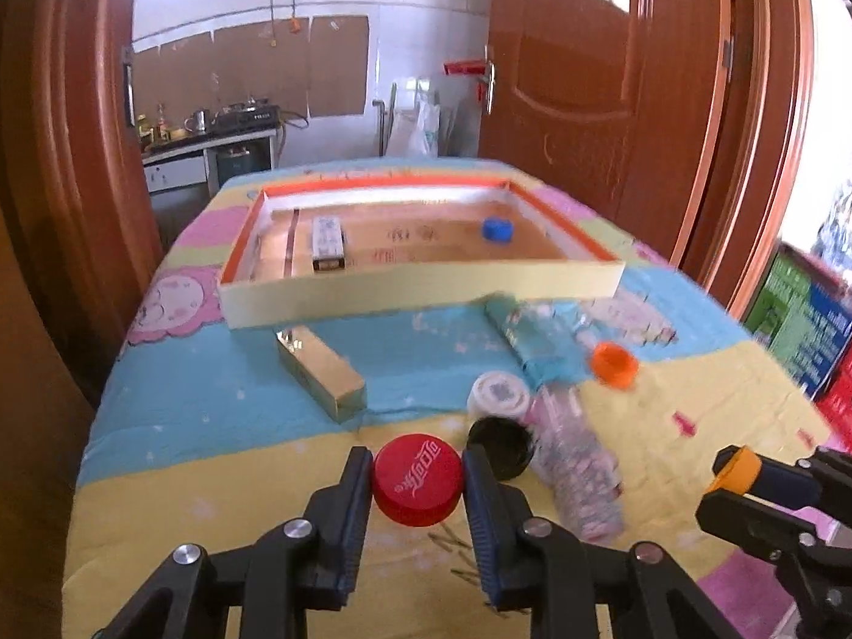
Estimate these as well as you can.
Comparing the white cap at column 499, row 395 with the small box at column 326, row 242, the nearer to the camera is the white cap.
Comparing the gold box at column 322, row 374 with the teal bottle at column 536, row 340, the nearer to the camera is the gold box.
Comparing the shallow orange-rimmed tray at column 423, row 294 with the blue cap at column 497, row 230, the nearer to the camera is the shallow orange-rimmed tray.
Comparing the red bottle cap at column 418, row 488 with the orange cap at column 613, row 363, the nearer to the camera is the red bottle cap.
